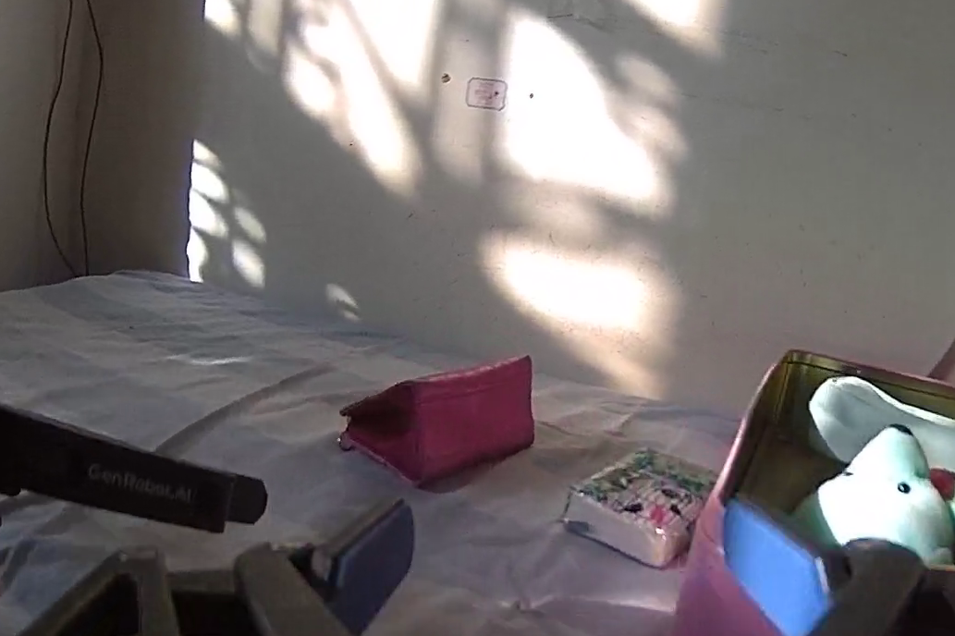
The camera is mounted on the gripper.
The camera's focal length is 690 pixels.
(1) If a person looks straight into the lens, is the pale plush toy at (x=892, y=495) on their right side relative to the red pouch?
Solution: no
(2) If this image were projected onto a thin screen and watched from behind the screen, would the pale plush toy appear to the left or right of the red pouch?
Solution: left
